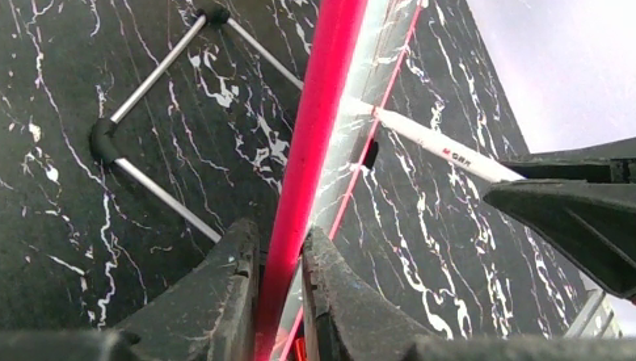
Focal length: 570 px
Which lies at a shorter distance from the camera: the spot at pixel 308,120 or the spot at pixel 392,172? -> spot at pixel 308,120
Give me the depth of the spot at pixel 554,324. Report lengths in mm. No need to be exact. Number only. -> 655
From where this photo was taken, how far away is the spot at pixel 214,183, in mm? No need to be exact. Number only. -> 339
